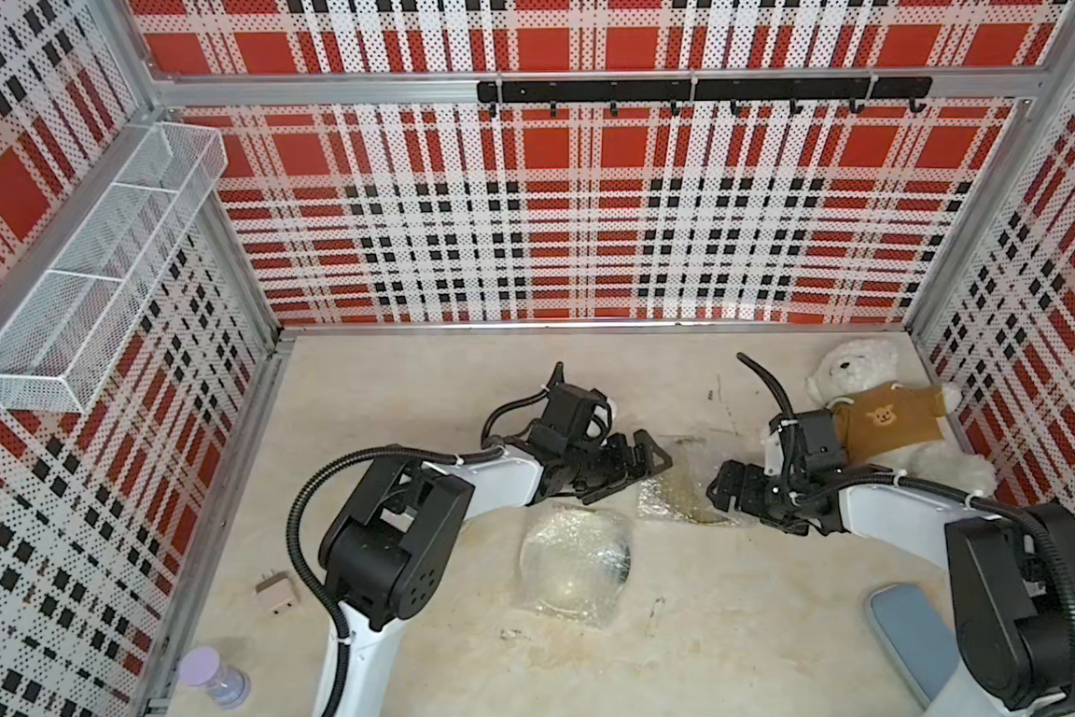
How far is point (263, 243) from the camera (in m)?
1.120
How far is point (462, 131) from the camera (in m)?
0.985
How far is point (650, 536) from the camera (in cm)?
97.0
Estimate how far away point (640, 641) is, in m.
0.880
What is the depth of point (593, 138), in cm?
100.1
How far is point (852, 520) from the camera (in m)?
0.682
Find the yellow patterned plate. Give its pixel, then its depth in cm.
(686, 496), 98.7 cm
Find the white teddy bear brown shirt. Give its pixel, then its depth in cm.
(884, 421), 99.6 cm
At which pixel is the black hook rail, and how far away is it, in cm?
(857, 90), 90.3 cm
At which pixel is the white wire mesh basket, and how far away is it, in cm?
(48, 356), 69.3 cm
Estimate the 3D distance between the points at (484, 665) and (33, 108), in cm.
80.8
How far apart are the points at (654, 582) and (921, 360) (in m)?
0.676
